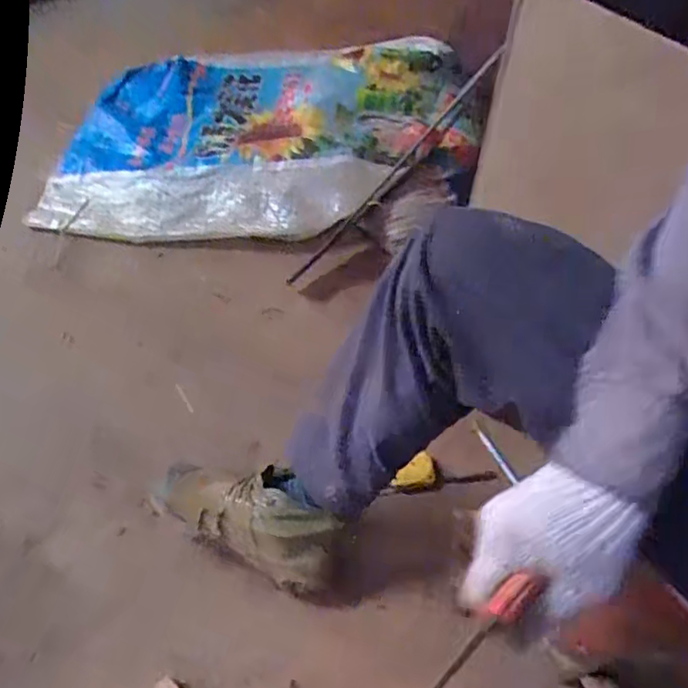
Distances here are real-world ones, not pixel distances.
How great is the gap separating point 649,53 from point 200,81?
1.00 meters

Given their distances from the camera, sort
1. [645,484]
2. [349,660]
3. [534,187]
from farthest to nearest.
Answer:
[534,187] > [349,660] > [645,484]

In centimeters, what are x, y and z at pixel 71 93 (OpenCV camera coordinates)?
(-54.8, -50.3, 120.2)

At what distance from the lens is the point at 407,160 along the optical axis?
3.787 feet

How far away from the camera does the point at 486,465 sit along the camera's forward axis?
2.723 ft

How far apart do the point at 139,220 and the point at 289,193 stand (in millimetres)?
280

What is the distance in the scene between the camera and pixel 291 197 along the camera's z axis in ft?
3.54

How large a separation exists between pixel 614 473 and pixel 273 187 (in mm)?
862

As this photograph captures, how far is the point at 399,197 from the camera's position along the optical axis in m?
1.06

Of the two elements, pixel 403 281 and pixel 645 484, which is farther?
pixel 403 281

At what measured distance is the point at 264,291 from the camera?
3.512ft

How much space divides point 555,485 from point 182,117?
1147 millimetres

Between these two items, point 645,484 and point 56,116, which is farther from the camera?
point 56,116

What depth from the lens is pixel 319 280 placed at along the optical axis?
3.429 feet

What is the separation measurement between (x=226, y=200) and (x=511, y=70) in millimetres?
605

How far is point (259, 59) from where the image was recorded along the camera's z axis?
1.37m

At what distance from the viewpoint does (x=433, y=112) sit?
1235mm

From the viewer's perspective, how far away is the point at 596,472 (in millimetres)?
369

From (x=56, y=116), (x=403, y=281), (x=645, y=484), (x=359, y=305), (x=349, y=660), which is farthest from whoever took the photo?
(x=56, y=116)

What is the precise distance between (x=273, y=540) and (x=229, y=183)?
685 mm

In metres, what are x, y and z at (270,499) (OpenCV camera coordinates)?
(-0.085, 0.178, 0.686)

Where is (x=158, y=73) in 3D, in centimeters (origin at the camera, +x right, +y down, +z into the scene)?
(-39.4, -57.4, 127.1)
